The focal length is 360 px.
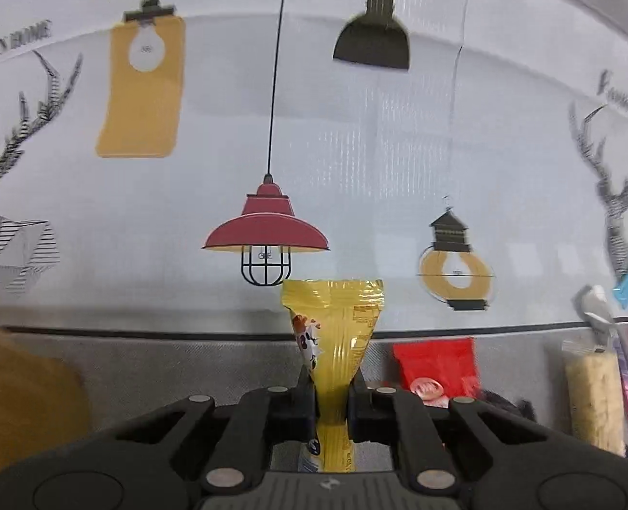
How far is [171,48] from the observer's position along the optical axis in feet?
0.691

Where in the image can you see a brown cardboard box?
(9, 423)

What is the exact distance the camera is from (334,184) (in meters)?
0.250

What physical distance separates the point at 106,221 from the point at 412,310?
0.218 meters

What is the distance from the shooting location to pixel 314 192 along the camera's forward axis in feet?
0.811

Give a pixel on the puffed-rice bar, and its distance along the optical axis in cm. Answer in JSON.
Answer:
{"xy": [593, 399], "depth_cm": 17.6}

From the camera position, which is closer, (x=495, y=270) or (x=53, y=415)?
(x=53, y=415)

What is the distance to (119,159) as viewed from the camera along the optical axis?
0.754ft

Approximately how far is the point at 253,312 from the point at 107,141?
170 millimetres

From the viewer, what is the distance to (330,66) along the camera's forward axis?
0.747 ft

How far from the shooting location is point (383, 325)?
21.7 cm

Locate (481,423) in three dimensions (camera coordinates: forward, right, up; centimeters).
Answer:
(7.3, 4.1, -4.1)

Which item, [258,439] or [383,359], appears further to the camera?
[383,359]

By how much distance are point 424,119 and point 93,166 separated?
0.249 metres

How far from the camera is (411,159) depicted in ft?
0.840

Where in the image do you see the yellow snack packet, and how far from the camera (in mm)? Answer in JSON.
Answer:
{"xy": [337, 317], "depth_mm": 131}

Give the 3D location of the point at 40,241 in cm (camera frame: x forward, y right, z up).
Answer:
(20.4, -19.8, 1.5)

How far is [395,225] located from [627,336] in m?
0.260

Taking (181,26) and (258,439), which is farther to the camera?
(181,26)

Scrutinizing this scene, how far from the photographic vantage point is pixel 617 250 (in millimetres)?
285
